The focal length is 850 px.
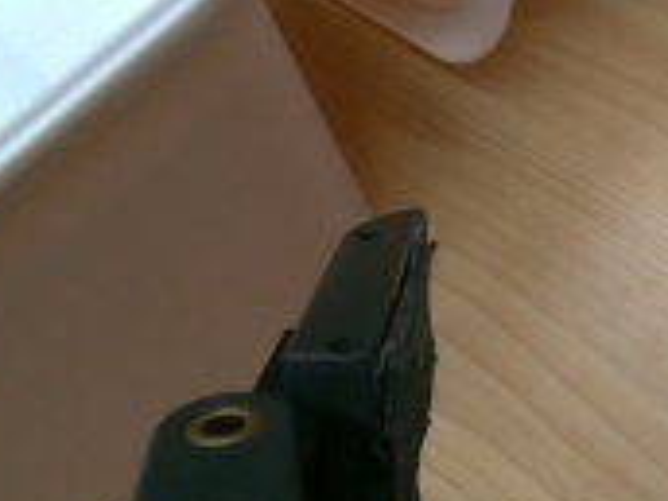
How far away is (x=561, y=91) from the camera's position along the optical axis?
0.29m

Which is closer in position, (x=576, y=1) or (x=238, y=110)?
(x=238, y=110)

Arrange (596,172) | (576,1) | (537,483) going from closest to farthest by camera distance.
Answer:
1. (537,483)
2. (596,172)
3. (576,1)

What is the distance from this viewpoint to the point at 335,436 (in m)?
0.07

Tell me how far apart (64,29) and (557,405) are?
0.16m

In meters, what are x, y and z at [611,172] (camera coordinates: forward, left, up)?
(0.266, -0.091, 0.025)

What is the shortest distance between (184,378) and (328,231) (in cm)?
5.4

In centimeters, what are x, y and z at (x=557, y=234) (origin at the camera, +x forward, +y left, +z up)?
(26.2, -7.1, 0.5)

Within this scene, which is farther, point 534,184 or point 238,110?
point 534,184

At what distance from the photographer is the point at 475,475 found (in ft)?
0.77

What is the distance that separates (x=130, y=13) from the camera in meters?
0.21

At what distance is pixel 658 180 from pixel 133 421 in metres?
0.17

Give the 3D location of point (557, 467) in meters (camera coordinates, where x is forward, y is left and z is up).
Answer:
(0.229, -0.062, -0.060)

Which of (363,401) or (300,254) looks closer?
(363,401)

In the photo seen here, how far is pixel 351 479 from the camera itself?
75 mm

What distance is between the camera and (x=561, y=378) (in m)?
0.24

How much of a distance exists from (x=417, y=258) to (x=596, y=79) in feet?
0.70

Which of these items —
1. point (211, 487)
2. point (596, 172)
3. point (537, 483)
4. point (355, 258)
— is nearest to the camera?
point (211, 487)

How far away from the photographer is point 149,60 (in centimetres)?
16.8

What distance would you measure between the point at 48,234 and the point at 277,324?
8.8 centimetres

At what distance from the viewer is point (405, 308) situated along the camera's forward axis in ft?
0.28

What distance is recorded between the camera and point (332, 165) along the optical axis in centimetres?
23.5

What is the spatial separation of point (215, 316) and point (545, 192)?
4.40 inches
